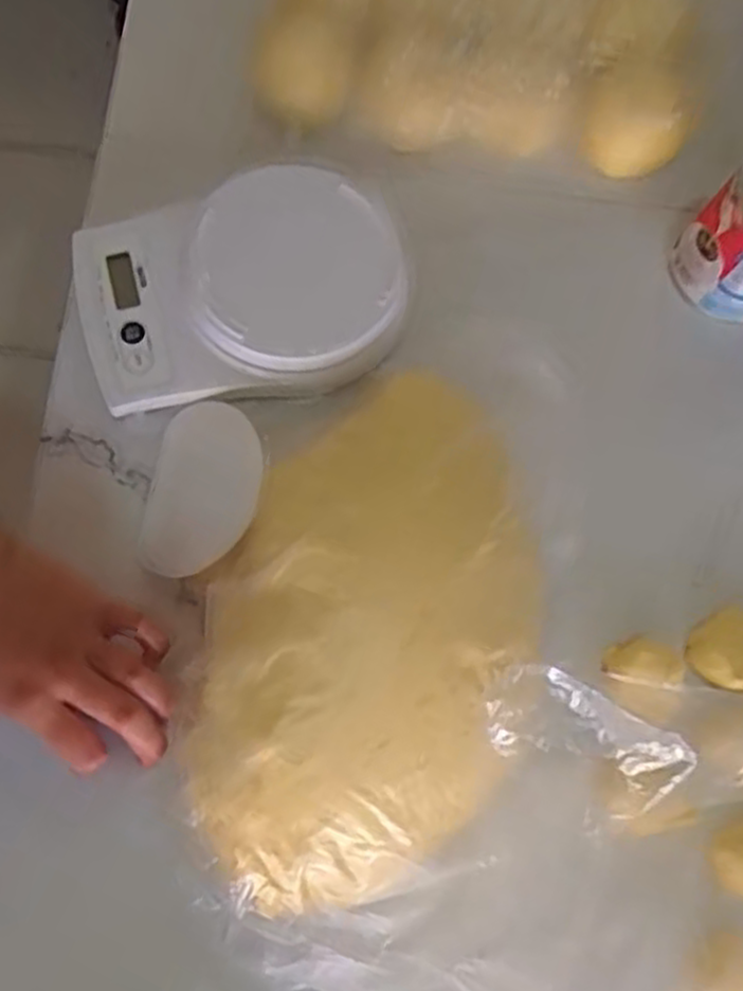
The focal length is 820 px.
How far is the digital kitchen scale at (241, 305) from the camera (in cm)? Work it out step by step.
Endpoints: (78, 316), (406, 257)
Actual span: about 19.8 cm
Span in pixels = sqrt((406 - 78)^2 + (316 - 257)^2) = 333 px
Distance = focal length * actual span / span in pixels = 820 * 19.8 / 333 = 48.8 cm
